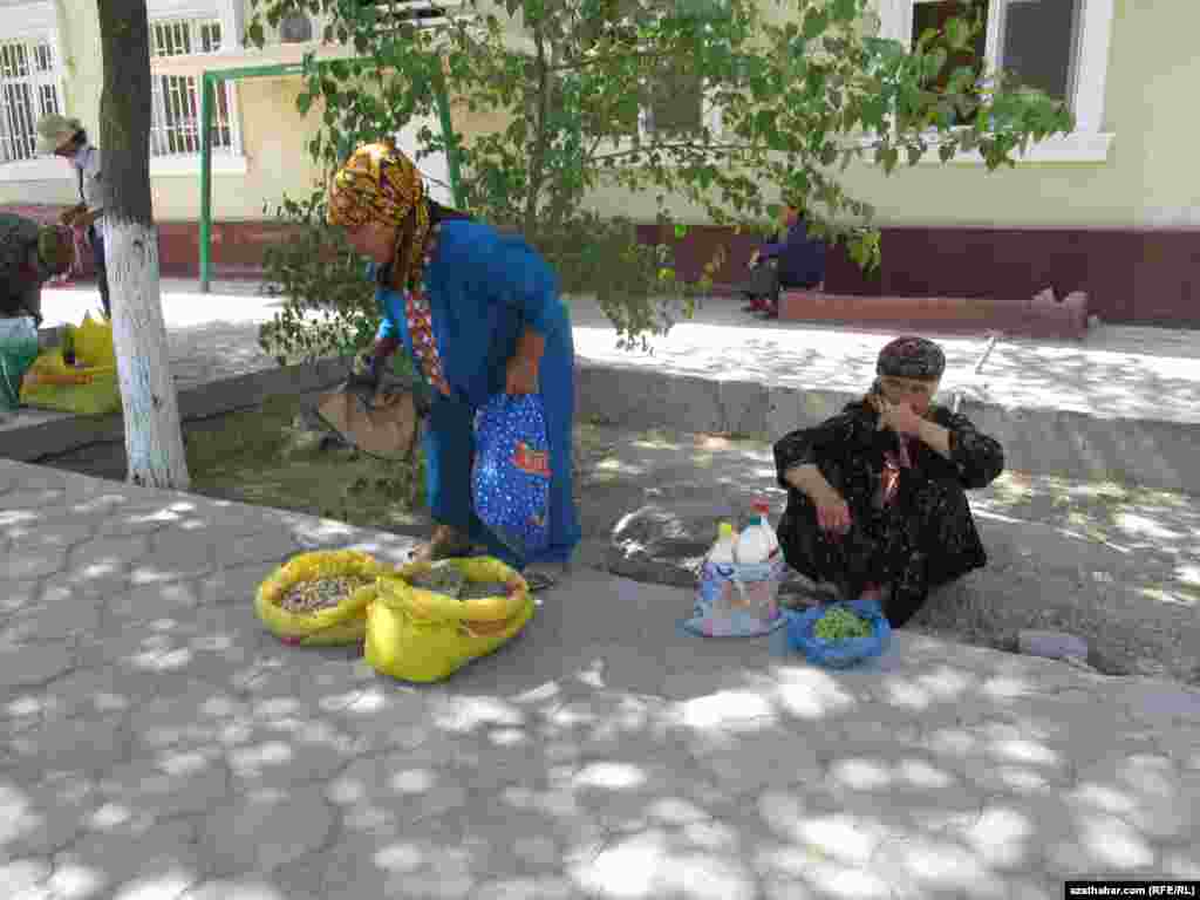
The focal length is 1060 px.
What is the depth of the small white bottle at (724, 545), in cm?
301.2
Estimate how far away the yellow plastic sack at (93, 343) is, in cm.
561.7
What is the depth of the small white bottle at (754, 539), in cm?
300.4
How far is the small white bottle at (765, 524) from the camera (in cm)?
305.7
